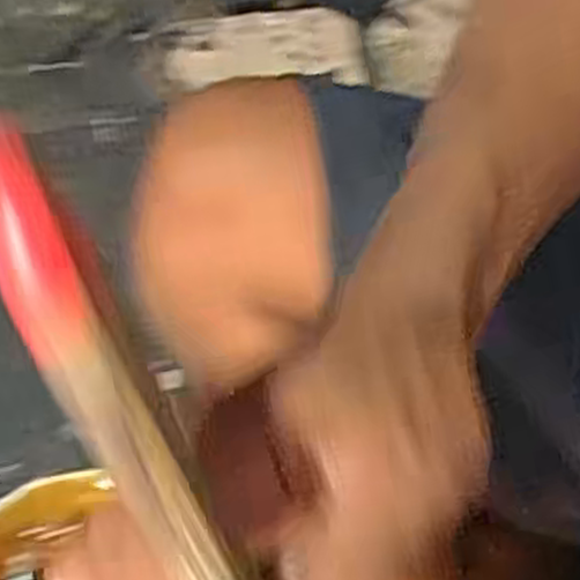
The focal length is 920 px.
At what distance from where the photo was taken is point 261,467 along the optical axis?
0.20m

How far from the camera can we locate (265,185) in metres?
0.41

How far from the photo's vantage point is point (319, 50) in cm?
71.8

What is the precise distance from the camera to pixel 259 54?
70.7 cm

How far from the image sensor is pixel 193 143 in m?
0.42

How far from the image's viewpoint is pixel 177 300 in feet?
1.39

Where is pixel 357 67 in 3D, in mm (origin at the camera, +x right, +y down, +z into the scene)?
(50, -160, 714)

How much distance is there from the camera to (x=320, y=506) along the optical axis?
0.20 metres

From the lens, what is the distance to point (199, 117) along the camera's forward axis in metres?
0.43

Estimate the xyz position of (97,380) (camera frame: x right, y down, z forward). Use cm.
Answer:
(-3.5, 1.7, 16.6)

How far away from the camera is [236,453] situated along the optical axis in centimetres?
20.3

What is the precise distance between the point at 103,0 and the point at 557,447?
50.5 cm

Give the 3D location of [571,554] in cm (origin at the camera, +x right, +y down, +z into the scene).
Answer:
(13.6, 12.6, 42.6)
